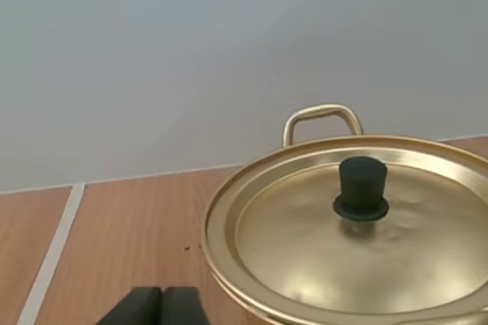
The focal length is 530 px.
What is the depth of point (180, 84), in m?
0.449
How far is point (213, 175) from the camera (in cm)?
48.0
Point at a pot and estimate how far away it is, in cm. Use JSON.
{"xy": [378, 256], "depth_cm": 24.1}
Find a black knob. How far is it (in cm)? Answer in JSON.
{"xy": [361, 202], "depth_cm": 26.1}
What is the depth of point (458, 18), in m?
0.424
